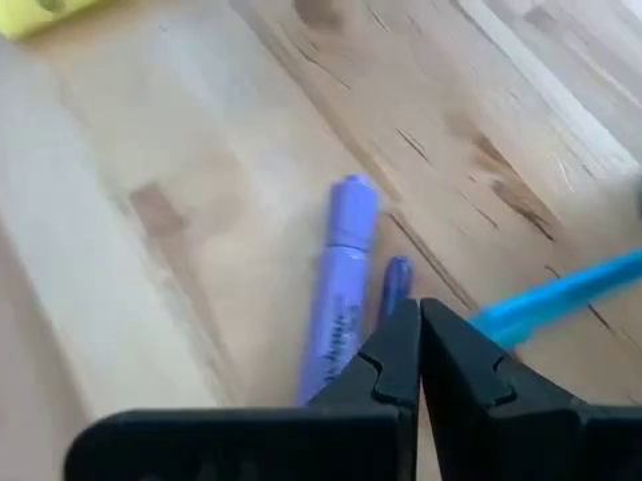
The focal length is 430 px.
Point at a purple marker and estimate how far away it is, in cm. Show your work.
Location: (353, 209)
Opposite edges: (317, 288), (362, 295)
Size in pixels = √((362 - 317)² + (295 - 288)²) = 46 px
Physical size ≈ 1.5 cm
Distance = focal length × physical size / size in pixels = 430 × 1.5 / 46 = 14.0 cm
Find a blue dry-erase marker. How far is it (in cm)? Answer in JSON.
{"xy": [504, 321], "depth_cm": 15.1}
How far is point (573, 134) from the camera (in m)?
0.180
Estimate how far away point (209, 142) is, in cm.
17.6
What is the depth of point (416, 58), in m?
0.191
